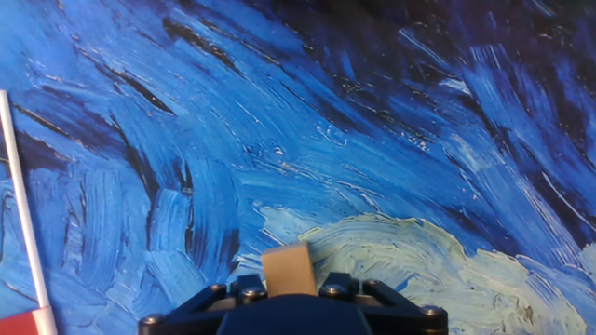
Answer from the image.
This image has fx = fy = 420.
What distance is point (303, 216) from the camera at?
0.280 m
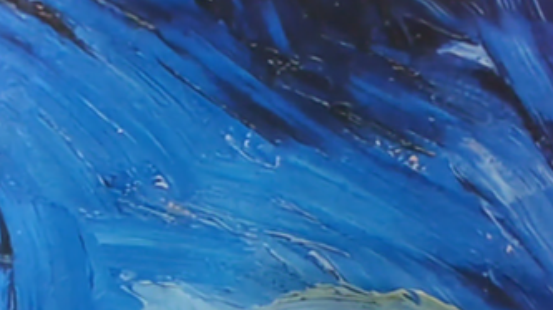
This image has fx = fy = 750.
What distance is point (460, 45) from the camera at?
0.296 m
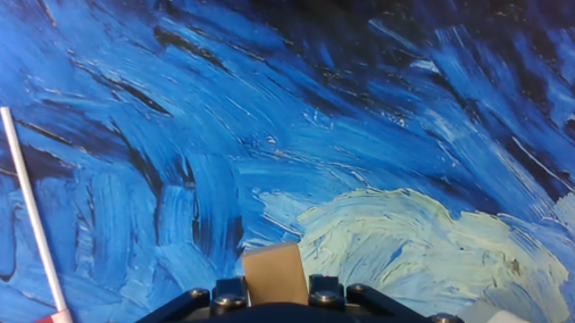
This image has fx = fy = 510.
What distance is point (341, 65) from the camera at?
0.377 m
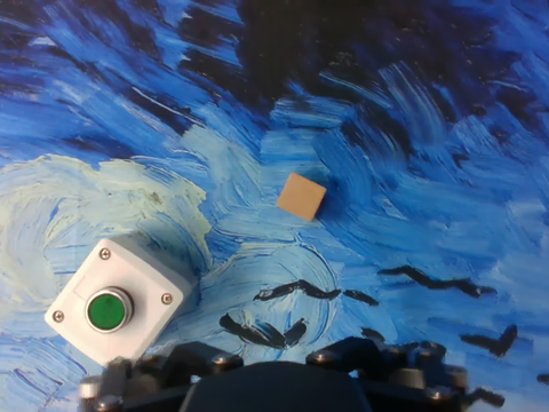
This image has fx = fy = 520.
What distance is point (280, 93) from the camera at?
0.438 m
